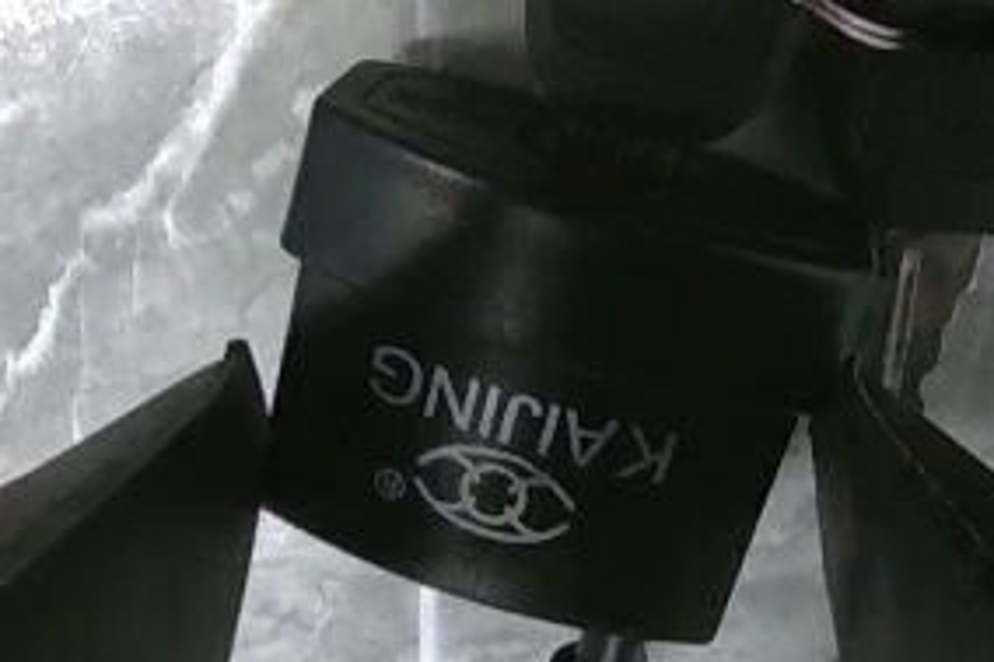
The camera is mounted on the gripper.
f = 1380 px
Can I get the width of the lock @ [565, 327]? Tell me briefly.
Somewhere near 0.049 meters.
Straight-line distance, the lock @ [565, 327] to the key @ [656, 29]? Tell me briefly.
My estimate is 0.029 meters.
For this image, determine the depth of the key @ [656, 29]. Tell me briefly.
I'd estimate 0.130 meters.
